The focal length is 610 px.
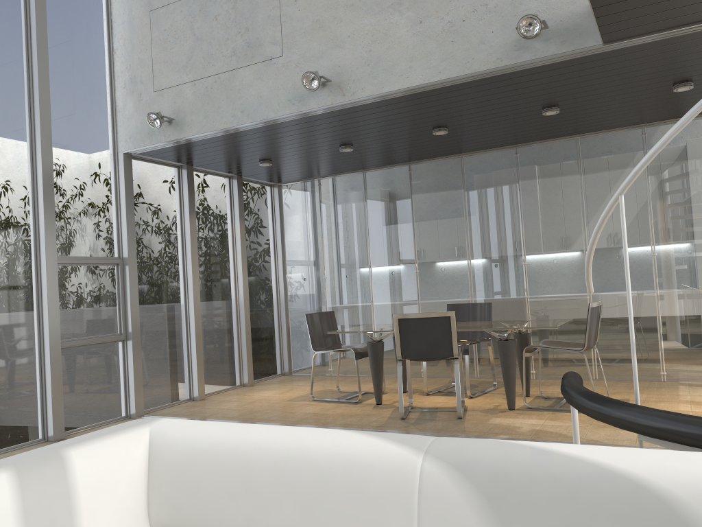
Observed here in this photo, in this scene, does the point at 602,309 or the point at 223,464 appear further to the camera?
the point at 602,309

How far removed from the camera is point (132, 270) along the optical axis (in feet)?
20.3

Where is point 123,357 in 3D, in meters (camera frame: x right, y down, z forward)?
(-2.30, 0.94, 6.14)

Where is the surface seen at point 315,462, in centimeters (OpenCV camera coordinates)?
(-11, 61, 187)

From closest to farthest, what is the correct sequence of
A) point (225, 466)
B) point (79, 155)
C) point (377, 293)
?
point (225, 466) → point (79, 155) → point (377, 293)

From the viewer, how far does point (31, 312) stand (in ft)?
17.4

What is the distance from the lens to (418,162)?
7655mm

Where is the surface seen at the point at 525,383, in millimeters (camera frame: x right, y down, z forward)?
(1710, 1179, 5957)

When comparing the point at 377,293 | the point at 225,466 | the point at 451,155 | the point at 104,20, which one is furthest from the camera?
the point at 377,293

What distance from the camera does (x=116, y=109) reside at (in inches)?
246

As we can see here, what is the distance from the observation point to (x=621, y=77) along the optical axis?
188 inches

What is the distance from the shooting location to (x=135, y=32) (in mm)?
6115

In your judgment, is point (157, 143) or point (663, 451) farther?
point (157, 143)

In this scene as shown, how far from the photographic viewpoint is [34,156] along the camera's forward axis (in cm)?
540

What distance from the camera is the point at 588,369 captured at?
203 inches

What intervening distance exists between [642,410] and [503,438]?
245 cm

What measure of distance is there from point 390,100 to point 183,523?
3809 millimetres

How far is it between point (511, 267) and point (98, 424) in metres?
4.71

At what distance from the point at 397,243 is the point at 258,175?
2.00m

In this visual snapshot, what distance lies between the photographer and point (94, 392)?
5814 mm

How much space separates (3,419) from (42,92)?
2.85 metres

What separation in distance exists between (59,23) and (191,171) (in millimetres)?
1990

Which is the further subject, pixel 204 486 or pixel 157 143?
pixel 157 143
